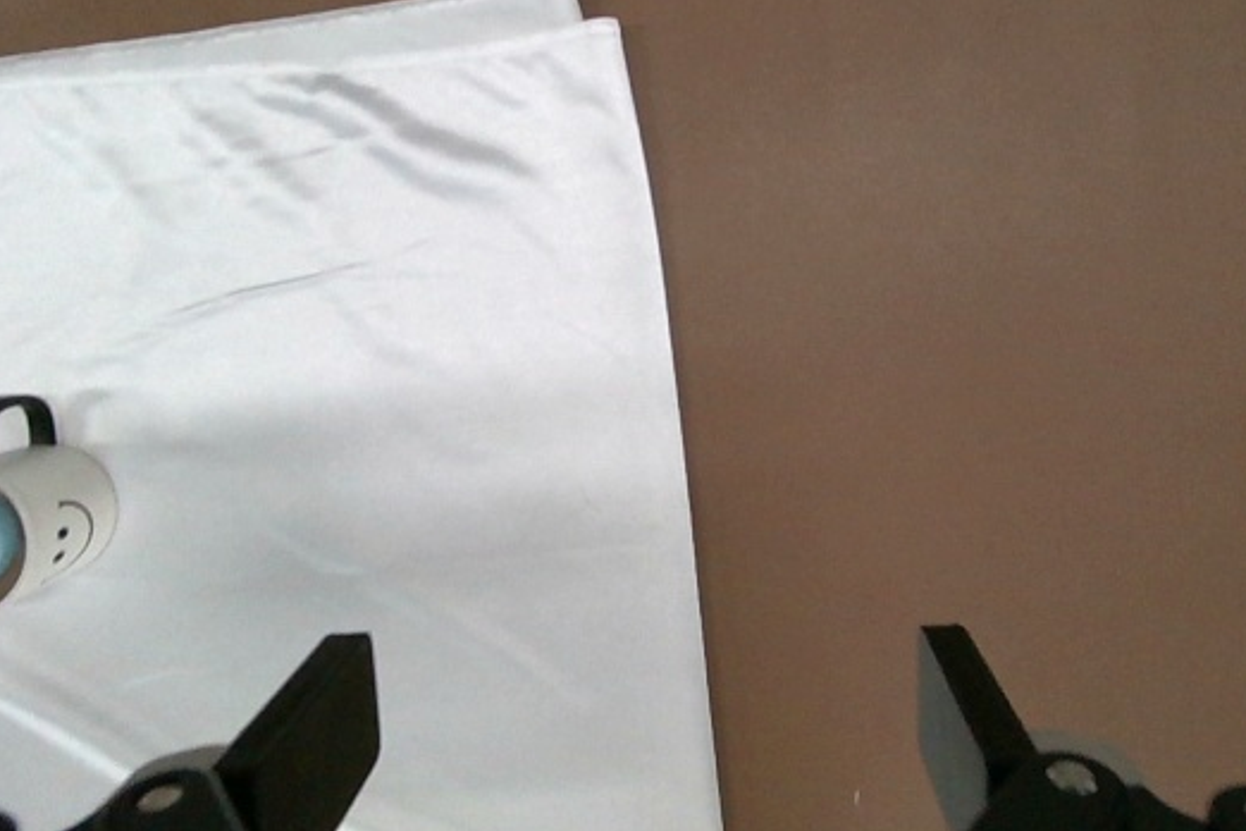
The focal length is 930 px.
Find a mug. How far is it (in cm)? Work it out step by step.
Position in the image: (56, 490)
Edge pixels: (29, 397), (29, 591)
Span in the image = 591 − 397 = 194 px
Real span ≈ 12.0 cm
Distance from the camera = focal length × real span / span in the image = 930 × 12.0 / 194 = 57.5 cm
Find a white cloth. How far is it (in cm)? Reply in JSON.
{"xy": [337, 306], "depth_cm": 60.0}
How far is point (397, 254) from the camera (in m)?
0.599
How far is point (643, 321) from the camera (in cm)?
60.0
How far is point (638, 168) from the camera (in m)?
0.596
